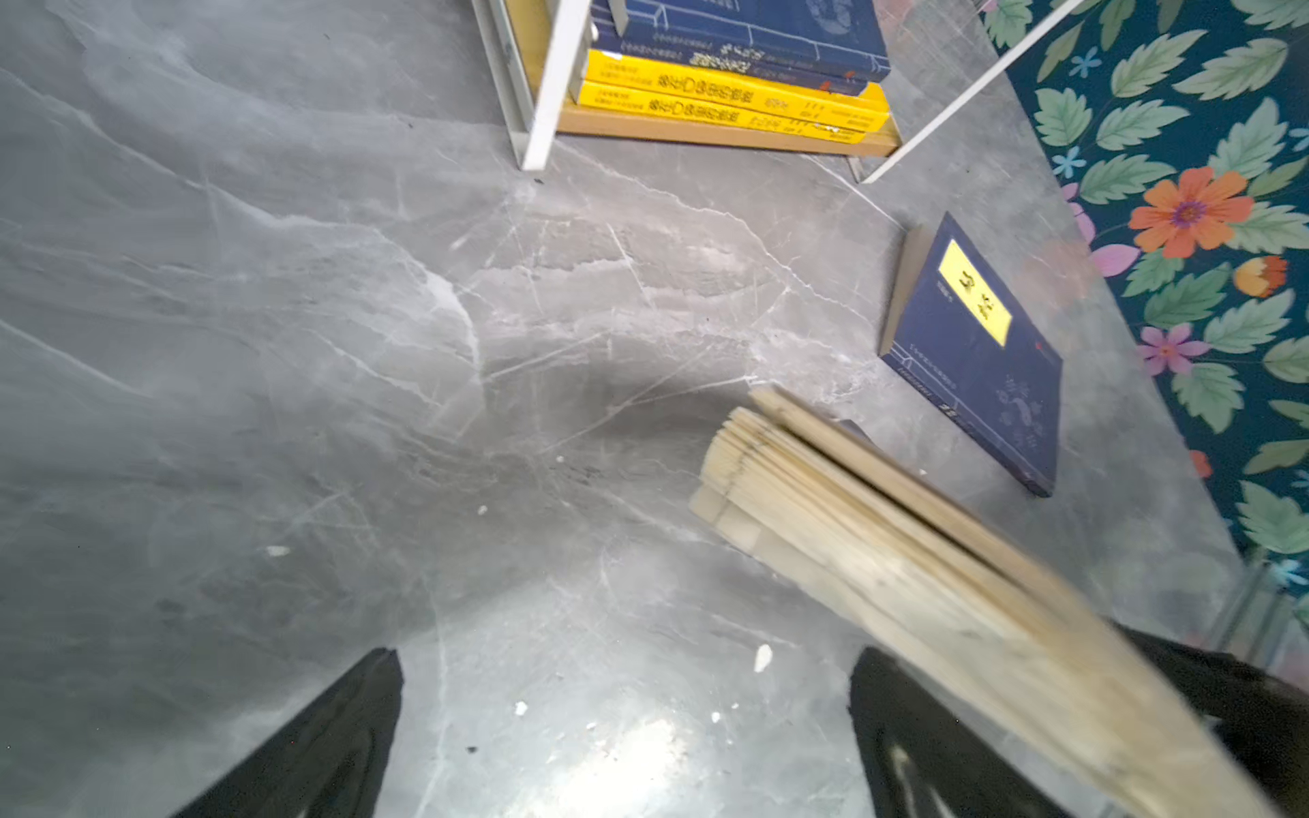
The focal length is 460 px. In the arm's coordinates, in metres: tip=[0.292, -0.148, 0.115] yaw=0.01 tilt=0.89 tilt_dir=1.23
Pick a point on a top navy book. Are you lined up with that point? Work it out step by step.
Top navy book: at (815, 35)
Going straight down, the gripper lands at: (521, 638)
Gap right in the picture ≈ 0.115 m
Gap up in the picture ≈ 0.270 m
Picture right, in the arm's axes = (cos(yaw), sin(yaw)) = (cos(0.01), sin(0.01)) = (1.000, 0.010)
Picture up, in the arm's axes = (-sin(yaw), cos(yaw)) = (-0.010, 1.000)
Move = gap right × picture right + gap up × picture up = 0.115 × (1.000, 0.010) + 0.270 × (-0.010, 1.000) = (0.112, 0.271) m
New position = tip + move = (0.292, -0.148) + (0.112, 0.271) = (0.404, 0.123) m
Length of the move = √(0.112² + 0.271²) = 0.293 m
Lined up (within 0.02 m)? 0.293 ≥ 0.02, so no
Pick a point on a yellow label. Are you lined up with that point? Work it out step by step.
Yellow label: at (956, 268)
Going straight down, the gripper lands at: (521, 638)
Gap right in the picture ≈ 0.317 m
Gap up in the picture ≈ 0.237 m
Picture right, in the arm's axes = (cos(yaw), sin(yaw)) = (cos(0.01), sin(0.01)) = (1.000, 0.010)
Picture up, in the arm's axes = (-sin(yaw), cos(yaw)) = (-0.010, 1.000)
Move = gap right × picture right + gap up × picture up = 0.317 × (1.000, 0.010) + 0.237 × (-0.010, 1.000) = (0.315, 0.240) m
New position = tip + move = (0.292, -0.148) + (0.315, 0.240) = (0.607, 0.092) m
Length of the move = √(0.315² + 0.240²) = 0.396 m
Lined up (within 0.02 m)? 0.396 ≥ 0.02, so no
